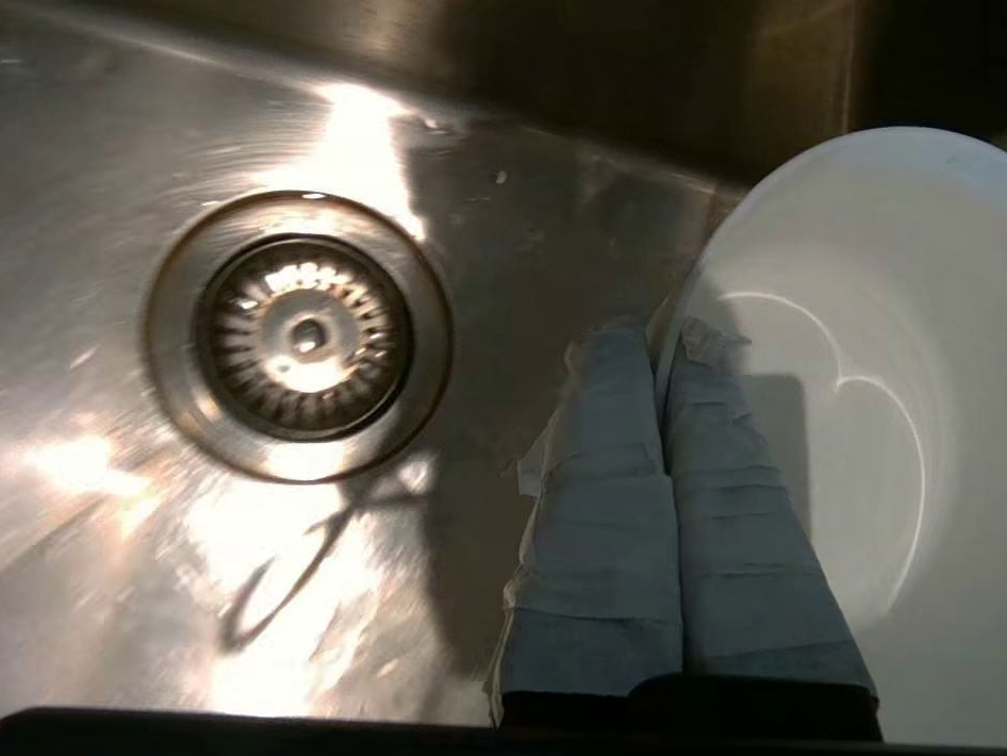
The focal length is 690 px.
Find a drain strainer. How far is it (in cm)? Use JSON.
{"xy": [299, 315], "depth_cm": 27.7}
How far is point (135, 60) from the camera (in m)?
0.26
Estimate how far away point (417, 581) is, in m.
0.29
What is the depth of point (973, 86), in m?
0.23
